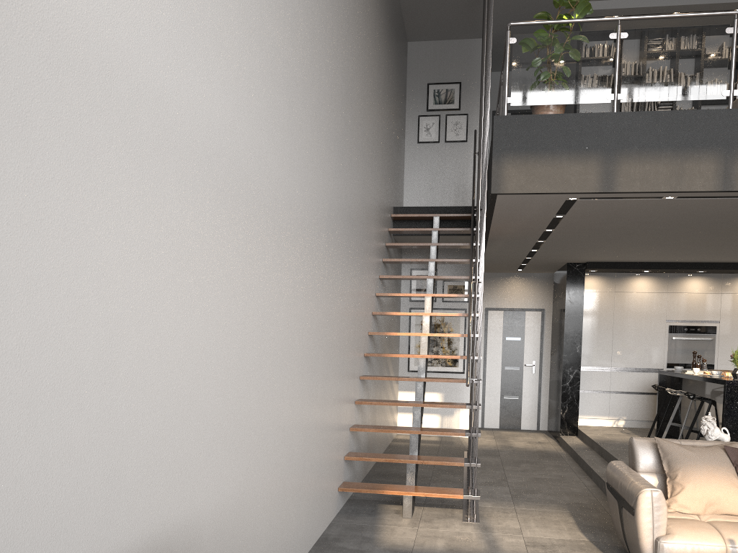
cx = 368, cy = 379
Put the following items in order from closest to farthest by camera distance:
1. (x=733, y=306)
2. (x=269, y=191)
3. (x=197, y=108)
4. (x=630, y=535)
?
(x=197, y=108) < (x=269, y=191) < (x=630, y=535) < (x=733, y=306)

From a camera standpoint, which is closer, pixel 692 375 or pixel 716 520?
pixel 716 520

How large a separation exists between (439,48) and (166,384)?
8.94m

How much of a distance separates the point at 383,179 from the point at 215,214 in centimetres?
519

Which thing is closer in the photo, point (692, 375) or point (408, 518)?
point (408, 518)

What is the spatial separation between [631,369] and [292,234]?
723cm

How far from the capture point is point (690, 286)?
9.20 metres

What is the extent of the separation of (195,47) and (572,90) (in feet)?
11.7

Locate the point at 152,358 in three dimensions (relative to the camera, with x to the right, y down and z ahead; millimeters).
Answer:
(-720, -69, 2096)

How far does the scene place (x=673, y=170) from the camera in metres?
4.76

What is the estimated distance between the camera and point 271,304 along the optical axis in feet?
11.0

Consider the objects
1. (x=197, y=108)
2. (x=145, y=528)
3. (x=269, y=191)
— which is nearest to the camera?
(x=145, y=528)

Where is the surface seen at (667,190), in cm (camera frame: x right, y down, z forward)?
(226, -143, 478)

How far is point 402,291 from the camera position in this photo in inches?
383

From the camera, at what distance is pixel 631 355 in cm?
938

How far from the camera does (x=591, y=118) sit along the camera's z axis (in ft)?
15.8

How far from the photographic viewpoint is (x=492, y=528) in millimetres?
4988

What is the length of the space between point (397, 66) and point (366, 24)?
2.60 metres

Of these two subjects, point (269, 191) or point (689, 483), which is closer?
point (269, 191)

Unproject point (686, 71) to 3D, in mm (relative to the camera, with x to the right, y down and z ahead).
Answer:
(2407, -2333, 4782)

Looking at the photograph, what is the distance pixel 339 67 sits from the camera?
4799 millimetres

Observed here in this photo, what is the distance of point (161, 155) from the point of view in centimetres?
211

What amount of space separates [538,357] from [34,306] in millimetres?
9806
